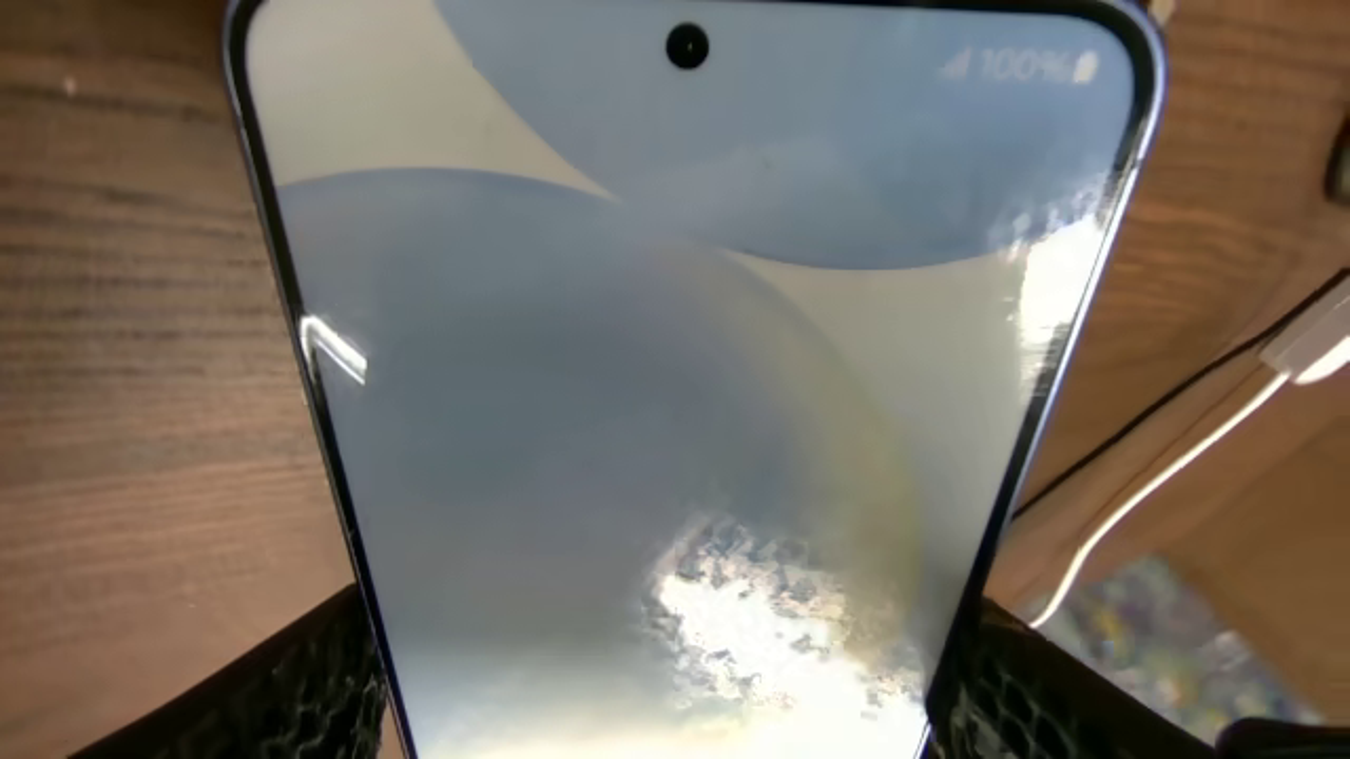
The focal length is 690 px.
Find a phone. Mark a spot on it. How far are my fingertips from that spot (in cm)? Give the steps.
Where the fingertips would meet: pixel (670, 623), depth ≈ 9.5 cm
Phone: pixel (690, 235), depth ≈ 6.3 cm
Ahead = object depth - fingertip depth = 6.3 - 9.5 = -3.2 cm
Right of the fingertips ≈ 0.2 cm
Down from the fingertips ≈ -4.7 cm
Distance = sqrt(ahead^2 + right^2 + down^2) = sqrt((-3.2)^2 + 0.2^2 + (-4.7)^2) = 5.7 cm
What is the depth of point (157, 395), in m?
0.126
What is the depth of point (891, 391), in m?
0.069
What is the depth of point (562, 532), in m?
0.078
